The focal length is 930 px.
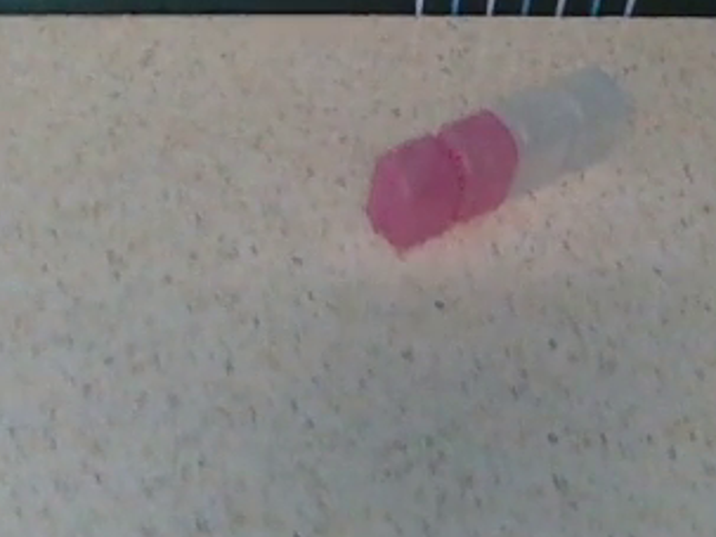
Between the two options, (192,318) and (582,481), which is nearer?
(582,481)

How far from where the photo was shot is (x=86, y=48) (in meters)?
0.440

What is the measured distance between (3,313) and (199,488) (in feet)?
0.341

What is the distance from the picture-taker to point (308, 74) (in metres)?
0.436

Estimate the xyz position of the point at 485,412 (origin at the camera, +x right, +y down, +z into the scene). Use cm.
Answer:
(4.5, 5.0, 32.4)

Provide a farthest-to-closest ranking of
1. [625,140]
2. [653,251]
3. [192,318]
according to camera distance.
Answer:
1. [625,140]
2. [653,251]
3. [192,318]

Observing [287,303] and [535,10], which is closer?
[287,303]

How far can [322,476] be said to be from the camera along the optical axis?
30.6cm

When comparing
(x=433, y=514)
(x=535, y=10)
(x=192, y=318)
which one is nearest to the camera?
(x=433, y=514)

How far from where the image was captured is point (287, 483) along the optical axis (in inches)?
11.98

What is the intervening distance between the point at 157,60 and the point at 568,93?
0.194 m

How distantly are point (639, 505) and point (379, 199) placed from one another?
0.144 meters

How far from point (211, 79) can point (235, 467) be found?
0.652 feet

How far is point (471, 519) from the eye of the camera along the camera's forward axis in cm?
29.9

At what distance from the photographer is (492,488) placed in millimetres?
306

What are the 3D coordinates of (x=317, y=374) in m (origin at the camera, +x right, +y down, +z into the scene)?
(-0.014, 0.037, 0.331)

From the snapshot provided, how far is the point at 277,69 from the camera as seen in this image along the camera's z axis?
437 mm

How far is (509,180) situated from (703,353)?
0.325 feet

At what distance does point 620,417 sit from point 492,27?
0.225m

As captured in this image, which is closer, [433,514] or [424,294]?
[433,514]

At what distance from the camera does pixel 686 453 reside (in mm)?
317

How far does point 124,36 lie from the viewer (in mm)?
448

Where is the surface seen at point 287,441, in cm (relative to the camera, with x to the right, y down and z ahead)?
(-2.4, 5.8, 31.4)
